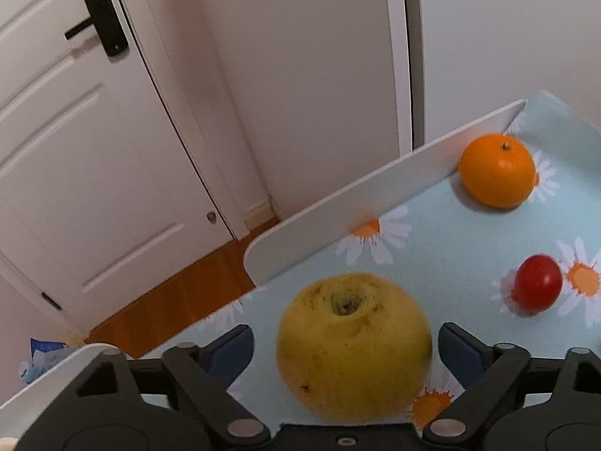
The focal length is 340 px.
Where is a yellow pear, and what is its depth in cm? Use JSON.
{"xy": [354, 347], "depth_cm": 12.7}
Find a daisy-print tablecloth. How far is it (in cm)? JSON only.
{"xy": [443, 250], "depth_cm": 22.2}
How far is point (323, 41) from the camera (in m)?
0.329
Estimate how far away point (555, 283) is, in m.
0.169
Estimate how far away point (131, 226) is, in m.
1.009
